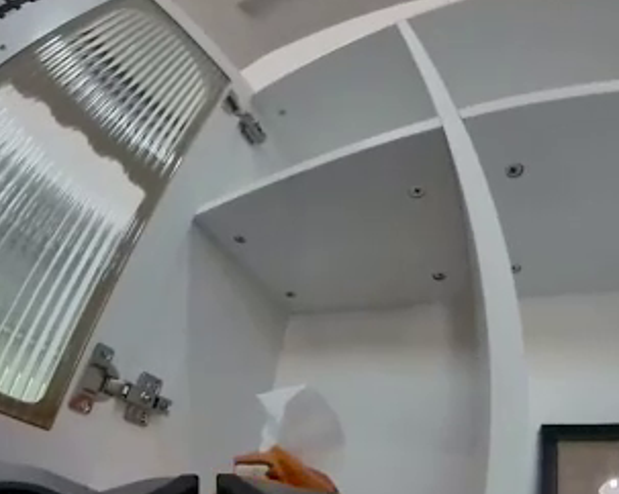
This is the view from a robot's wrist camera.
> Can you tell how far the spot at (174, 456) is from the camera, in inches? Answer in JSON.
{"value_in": 9.7}
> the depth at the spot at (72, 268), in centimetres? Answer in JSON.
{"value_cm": 20.9}
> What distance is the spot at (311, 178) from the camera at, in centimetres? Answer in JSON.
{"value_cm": 29.9}
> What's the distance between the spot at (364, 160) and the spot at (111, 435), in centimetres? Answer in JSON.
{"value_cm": 32.5}
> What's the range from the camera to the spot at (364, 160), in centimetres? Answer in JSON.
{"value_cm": 27.7}
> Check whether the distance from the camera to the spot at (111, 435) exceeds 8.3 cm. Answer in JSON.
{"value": true}
